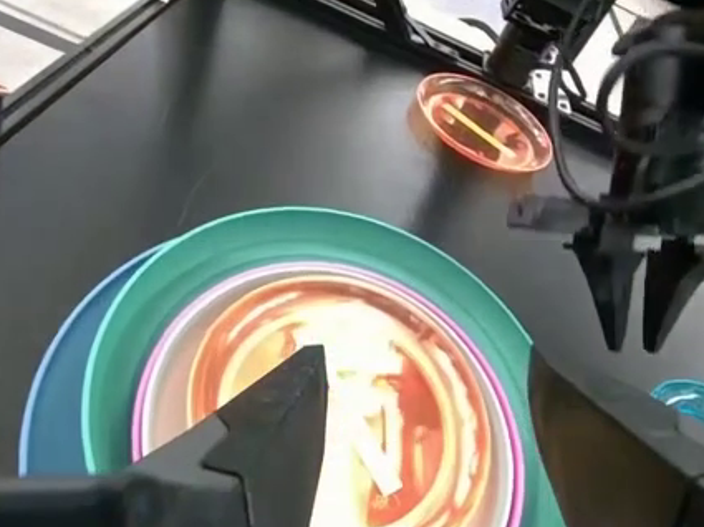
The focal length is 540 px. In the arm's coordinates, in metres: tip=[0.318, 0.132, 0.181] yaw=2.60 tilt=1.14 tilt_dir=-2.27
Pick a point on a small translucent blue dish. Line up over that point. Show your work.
Small translucent blue dish: pixel (694, 396)
Spot straight below the gripper: below the image
Gap right in the image ≈ 0.320 m
Gap up in the image ≈ 0.169 m
Image right, in the arm's axes = (cos(yaw), sin(yaw)) = (cos(2.60), sin(2.60)) = (-0.857, 0.516)
Image up, in the arm's axes = (-sin(yaw), cos(yaw)) = (-0.516, -0.857)
Move = gap right · image right + gap up · image up = 0.320 · (-0.857, 0.516) + 0.169 · (-0.516, -0.857) = (-0.361, 0.020) m
Goal = tip + move = (0.318, 0.132) + (-0.361, 0.020) = (-0.043, 0.152) m
Distance to move = √((-0.361)² + 0.020²) = 0.362 m
Lined up before the move (within 0.02 m)? 0.362 ≥ 0.02, so no
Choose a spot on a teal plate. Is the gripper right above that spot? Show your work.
Teal plate: pixel (270, 236)
Spot straight below the gripper: below the image
Gap right in the image ≈ -0.032 m
Gap up in the image ≈ 0.181 m
Image right, in the arm's axes = (cos(yaw), sin(yaw)) = (cos(2.60), sin(2.60)) = (-0.857, 0.516)
Image up, in the arm's axes = (-sin(yaw), cos(yaw)) = (-0.516, -0.857)
Move = gap right · image right + gap up · image up = -0.032 · (-0.857, 0.516) + 0.181 · (-0.516, -0.857) = (-0.066, -0.172) m
Goal = tip + move = (0.318, 0.132) + (-0.066, -0.172) = (0.252, -0.040) m
Distance to move = √((-0.066)² + (-0.172)²) = 0.184 m
Lined up (within 0.02 m)? 0.184 ≥ 0.02, so no
